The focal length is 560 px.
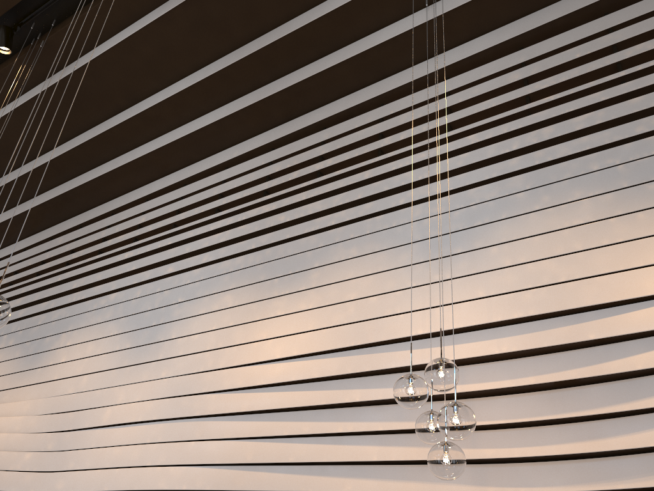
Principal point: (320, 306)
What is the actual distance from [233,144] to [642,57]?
3652mm

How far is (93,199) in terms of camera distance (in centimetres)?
678

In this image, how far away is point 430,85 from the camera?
15.5 feet

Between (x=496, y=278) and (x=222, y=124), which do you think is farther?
(x=222, y=124)

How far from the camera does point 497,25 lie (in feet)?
14.4

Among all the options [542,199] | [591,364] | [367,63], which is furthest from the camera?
[367,63]

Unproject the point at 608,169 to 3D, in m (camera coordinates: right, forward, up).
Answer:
(1.72, 3.37, 0.82)

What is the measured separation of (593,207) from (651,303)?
691 millimetres

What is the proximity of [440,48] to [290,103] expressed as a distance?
1421mm

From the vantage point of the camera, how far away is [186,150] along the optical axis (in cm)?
590

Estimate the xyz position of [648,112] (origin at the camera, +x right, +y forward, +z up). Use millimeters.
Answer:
(2011, 3451, 1190)

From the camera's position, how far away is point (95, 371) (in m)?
5.23

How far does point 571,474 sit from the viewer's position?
3.11 m

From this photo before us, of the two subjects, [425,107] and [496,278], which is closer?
[496,278]

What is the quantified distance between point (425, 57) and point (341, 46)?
739 mm

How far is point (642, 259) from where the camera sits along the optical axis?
3031mm

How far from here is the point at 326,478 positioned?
12.2ft

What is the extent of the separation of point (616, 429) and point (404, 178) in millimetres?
2250

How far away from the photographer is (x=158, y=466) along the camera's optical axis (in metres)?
4.34

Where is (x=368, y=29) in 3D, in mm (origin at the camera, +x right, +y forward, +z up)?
(399, 4703, 2309)

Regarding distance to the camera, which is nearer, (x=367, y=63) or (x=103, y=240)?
(x=367, y=63)

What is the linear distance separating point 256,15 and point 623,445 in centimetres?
433

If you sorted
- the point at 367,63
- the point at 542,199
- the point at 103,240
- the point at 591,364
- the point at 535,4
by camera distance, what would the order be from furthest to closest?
the point at 103,240 > the point at 367,63 > the point at 535,4 > the point at 542,199 > the point at 591,364
